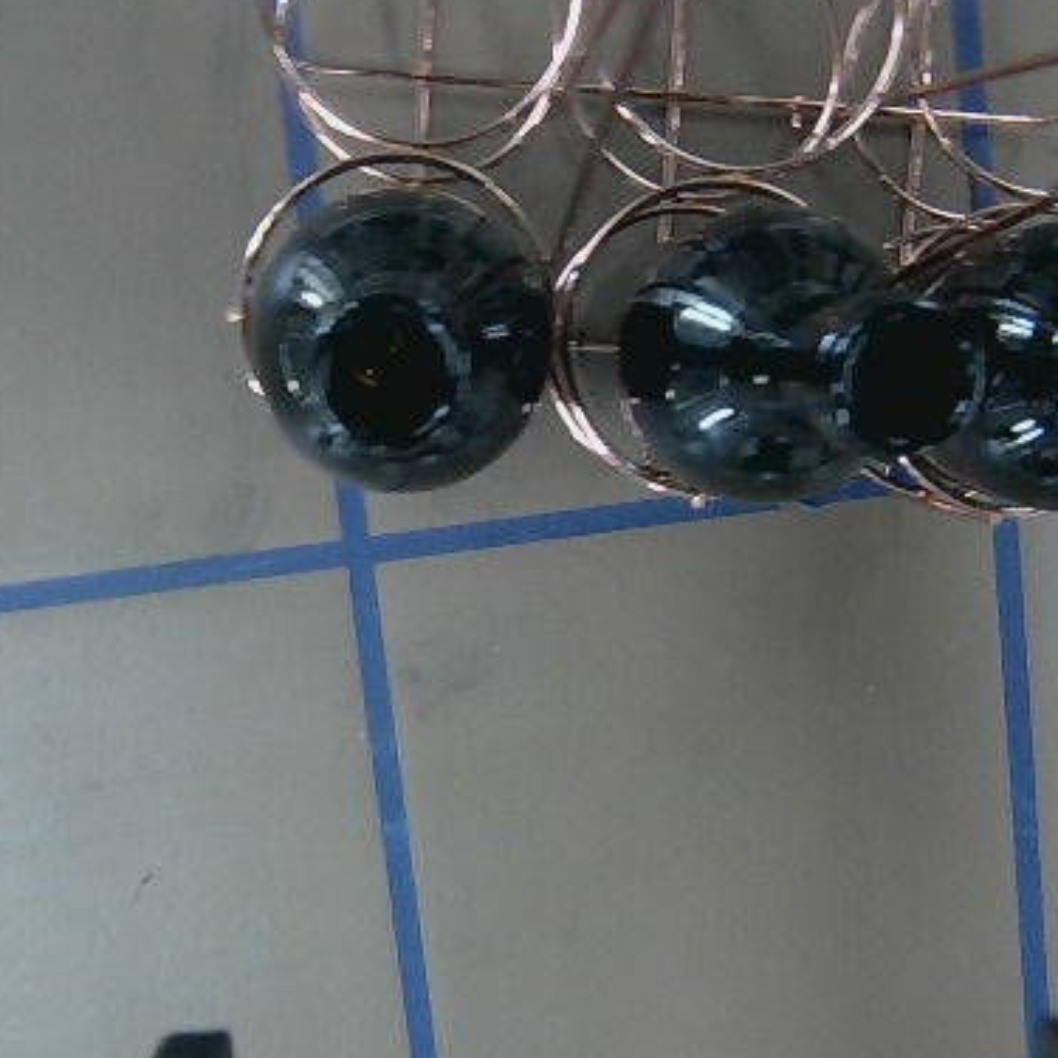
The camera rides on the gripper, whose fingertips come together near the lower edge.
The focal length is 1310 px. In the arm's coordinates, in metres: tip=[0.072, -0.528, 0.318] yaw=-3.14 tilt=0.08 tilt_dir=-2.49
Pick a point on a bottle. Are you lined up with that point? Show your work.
Bottle: pixel (399, 317)
Where the gripper would land: (510, 672)
Error right in the image ≈ -0.028 m
Error up in the image ≈ 0.097 m
Image right, in the arm's axes = (cos(yaw), sin(yaw)) = (cos(-3.14), sin(-3.14)) = (-1.000, -0.002)
Image up, in the arm's axes = (-sin(yaw), cos(yaw)) = (0.002, -1.000)
Move = error right · image right + error up · image up = -0.028 · (-1.000, -0.002) + 0.097 · (0.002, -1.000) = (0.028, -0.097) m
Target = tip + move = (0.072, -0.528) + (0.028, -0.097) = (0.100, -0.625) m
Distance to move = √(0.028² + (-0.097)²) = 0.101 m
Lined up (within 0.02 m)? 0.101 ≥ 0.02, so no
